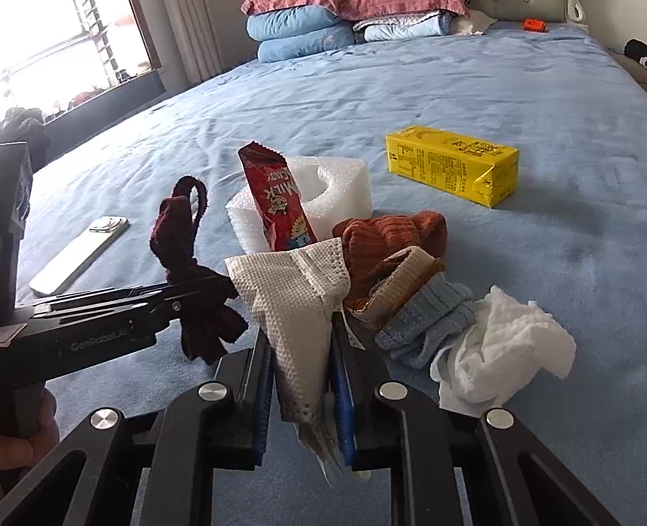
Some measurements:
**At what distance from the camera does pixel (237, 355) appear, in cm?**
It's 9.6 centimetres away.

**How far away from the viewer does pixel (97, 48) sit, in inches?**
78.9 inches, roughly.

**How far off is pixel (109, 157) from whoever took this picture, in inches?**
That's 30.9 inches.

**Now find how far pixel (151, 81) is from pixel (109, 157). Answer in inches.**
I'd say 58.2 inches.

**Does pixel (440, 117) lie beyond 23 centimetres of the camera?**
Yep.

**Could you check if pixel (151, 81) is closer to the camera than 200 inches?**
Yep.

